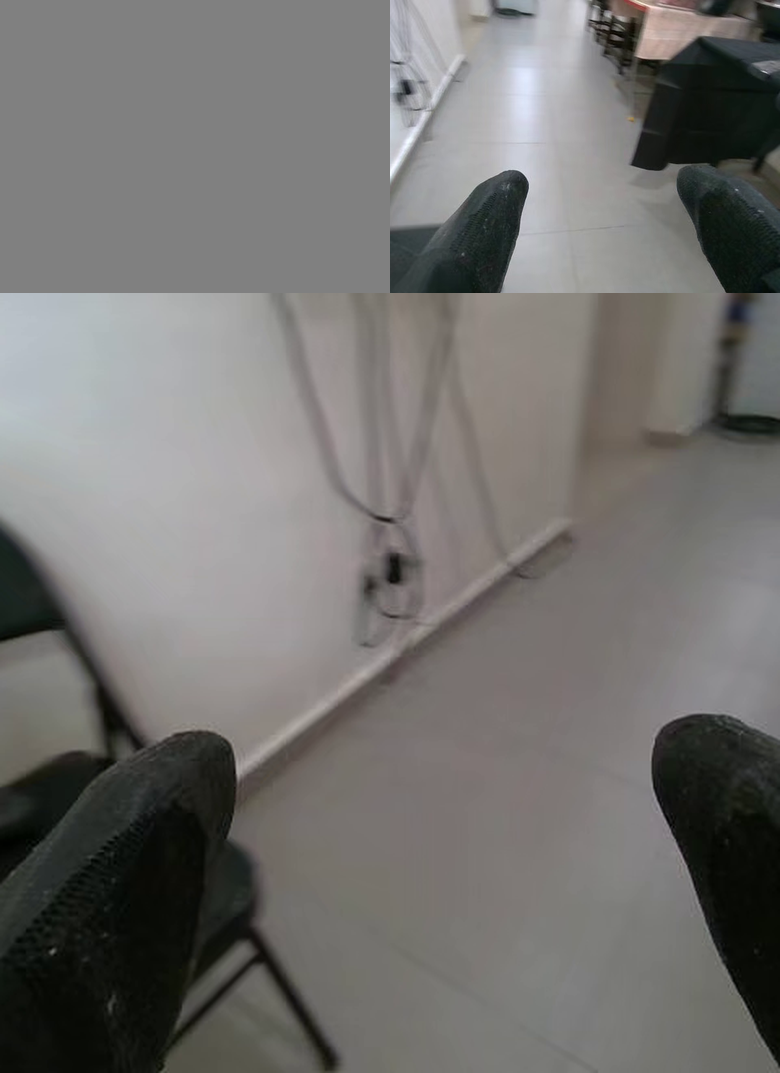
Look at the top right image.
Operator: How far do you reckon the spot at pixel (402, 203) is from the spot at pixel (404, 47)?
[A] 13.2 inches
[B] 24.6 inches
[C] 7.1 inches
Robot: [B]
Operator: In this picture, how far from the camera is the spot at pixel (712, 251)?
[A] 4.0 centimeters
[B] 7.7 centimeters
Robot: [B]
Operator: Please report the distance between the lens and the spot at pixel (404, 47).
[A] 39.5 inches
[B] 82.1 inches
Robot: [A]
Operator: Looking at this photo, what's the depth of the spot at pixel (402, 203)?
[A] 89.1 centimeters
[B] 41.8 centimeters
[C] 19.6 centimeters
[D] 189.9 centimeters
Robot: [A]
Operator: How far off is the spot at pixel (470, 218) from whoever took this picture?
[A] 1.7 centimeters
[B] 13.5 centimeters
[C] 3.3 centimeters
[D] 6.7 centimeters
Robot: [D]
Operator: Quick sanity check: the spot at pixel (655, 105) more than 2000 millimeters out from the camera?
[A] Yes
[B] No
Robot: [B]
